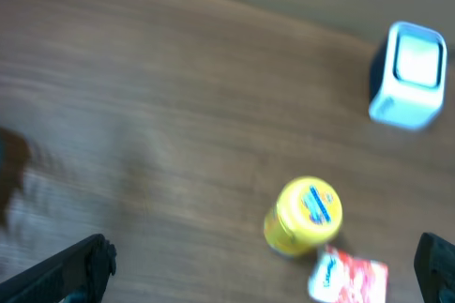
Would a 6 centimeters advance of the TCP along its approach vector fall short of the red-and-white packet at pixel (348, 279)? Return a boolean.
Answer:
true
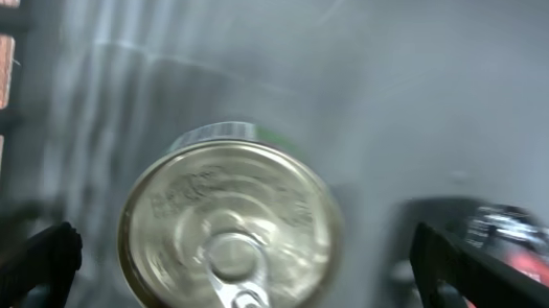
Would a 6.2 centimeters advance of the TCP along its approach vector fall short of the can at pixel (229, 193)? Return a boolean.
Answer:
false
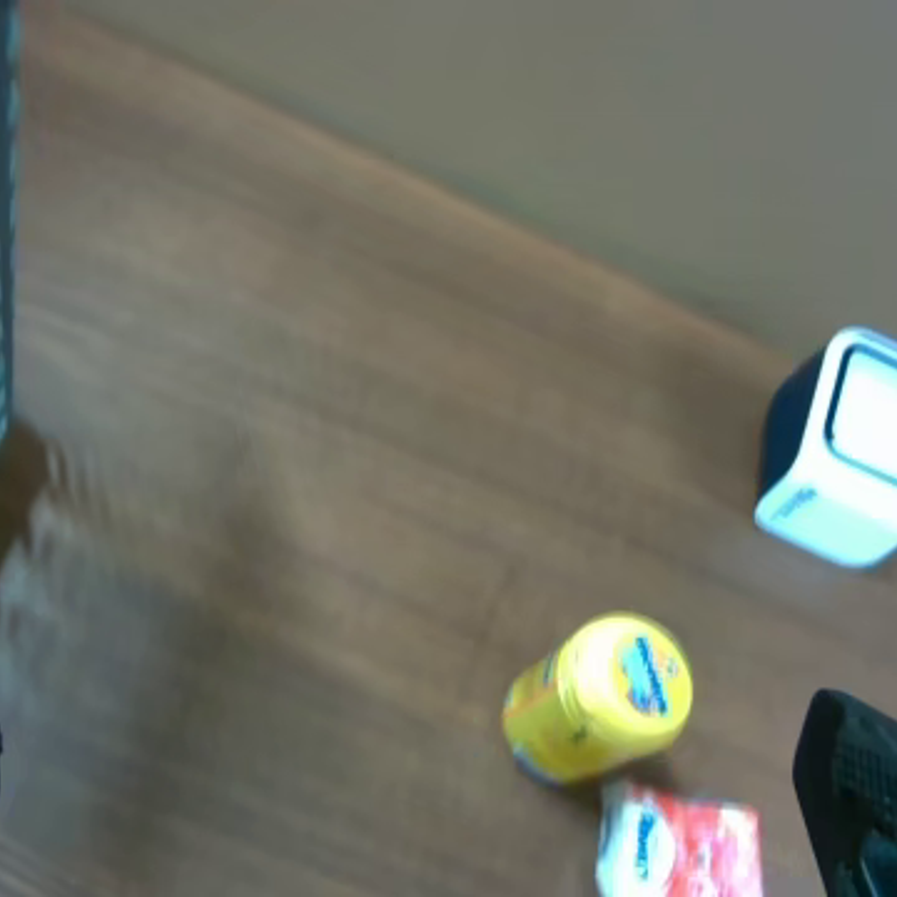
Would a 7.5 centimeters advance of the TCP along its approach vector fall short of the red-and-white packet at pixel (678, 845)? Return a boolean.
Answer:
true
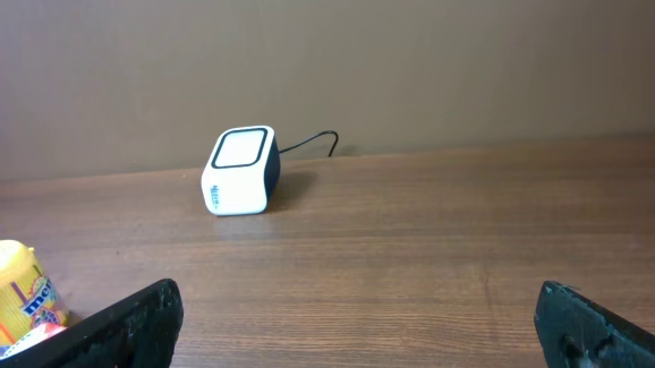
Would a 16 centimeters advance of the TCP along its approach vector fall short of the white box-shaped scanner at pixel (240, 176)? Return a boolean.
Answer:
true
